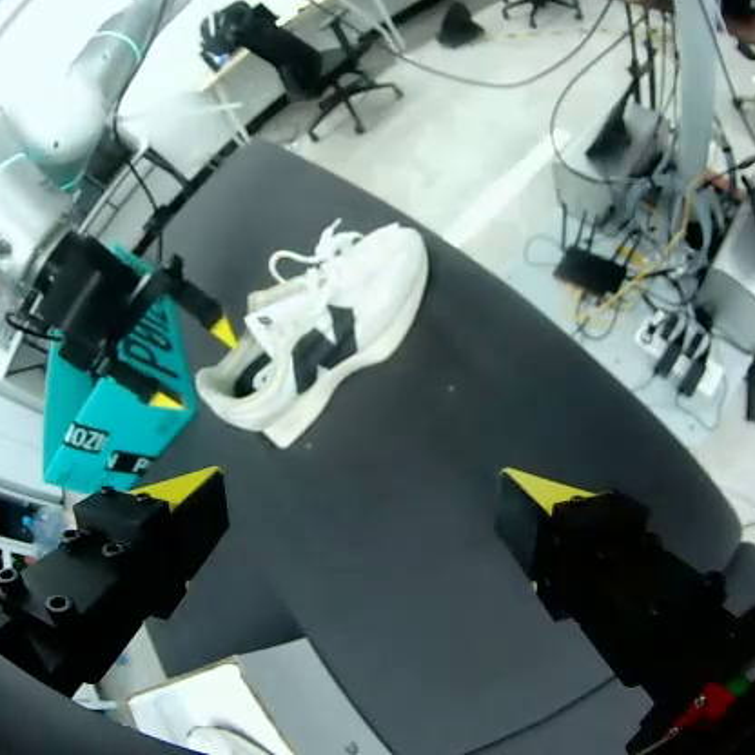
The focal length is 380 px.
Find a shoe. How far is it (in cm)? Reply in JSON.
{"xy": [333, 320], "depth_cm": 36.9}
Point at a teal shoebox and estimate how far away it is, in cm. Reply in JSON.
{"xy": [106, 436], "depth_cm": 44.8}
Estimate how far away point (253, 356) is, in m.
0.409
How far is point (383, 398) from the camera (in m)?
0.387
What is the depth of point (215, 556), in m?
0.396
